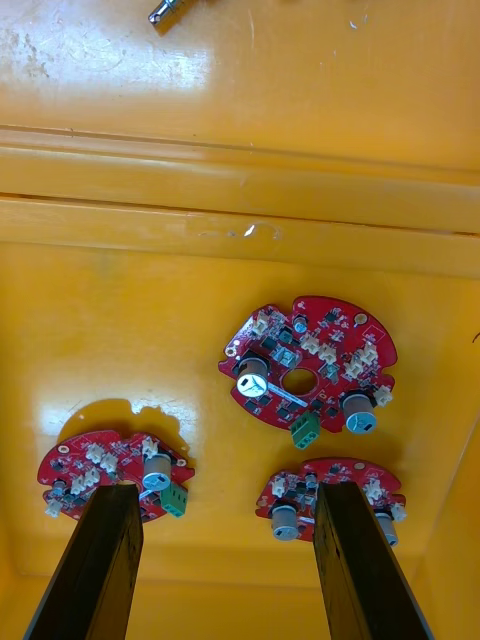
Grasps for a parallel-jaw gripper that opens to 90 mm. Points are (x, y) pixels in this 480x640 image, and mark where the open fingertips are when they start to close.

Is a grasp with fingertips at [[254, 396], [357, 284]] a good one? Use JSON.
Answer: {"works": true}

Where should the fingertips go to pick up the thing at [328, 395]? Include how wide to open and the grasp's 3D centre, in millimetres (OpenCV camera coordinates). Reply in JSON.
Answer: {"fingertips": [[276, 433], [408, 374]], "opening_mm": 83, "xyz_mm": [63, 55, 226]}

